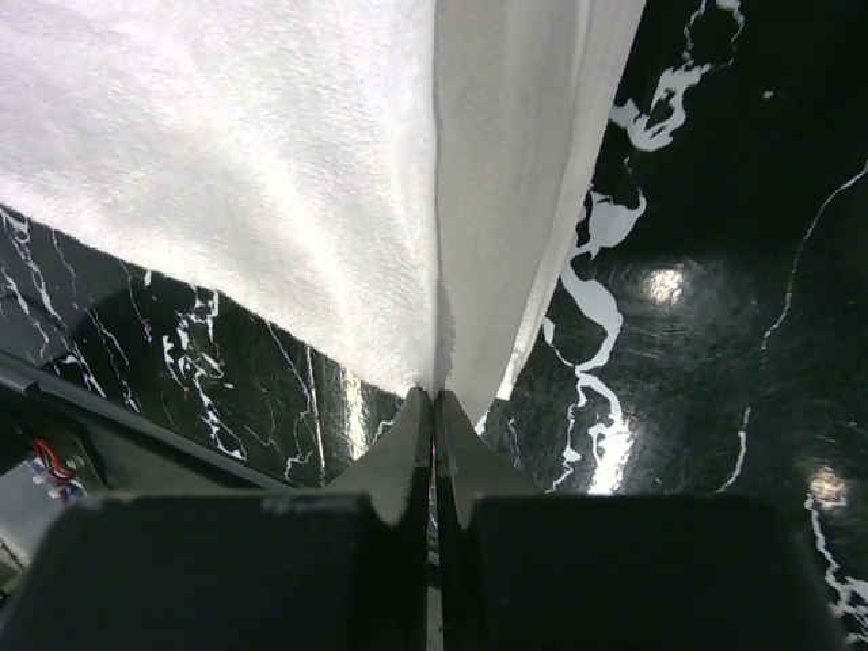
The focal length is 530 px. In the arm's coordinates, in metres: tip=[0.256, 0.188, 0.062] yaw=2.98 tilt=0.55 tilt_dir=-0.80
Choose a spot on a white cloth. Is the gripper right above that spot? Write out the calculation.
White cloth: at (239, 148)
Going straight down, the gripper lands at: (477, 343)
Offset right in the picture ≈ -0.100 m
Offset up in the picture ≈ 0.052 m
Picture right, in the arm's axes = (cos(yaw), sin(yaw)) = (cos(2.98), sin(2.98)) = (-0.987, 0.161)
Picture up, in the arm's axes = (-sin(yaw), cos(yaw)) = (-0.161, -0.987)
Move = offset right * picture right + offset up * picture up = -0.100 * (-0.987, 0.161) + 0.052 * (-0.161, -0.987) = (0.090, -0.067) m
Goal = tip + move = (0.256, 0.188) + (0.090, -0.067) = (0.346, 0.121) m
Distance to move = sqrt(0.090^2 + (-0.067)^2) = 0.112 m
Lined up (within 0.02 m)? 0.112 >= 0.02, so no
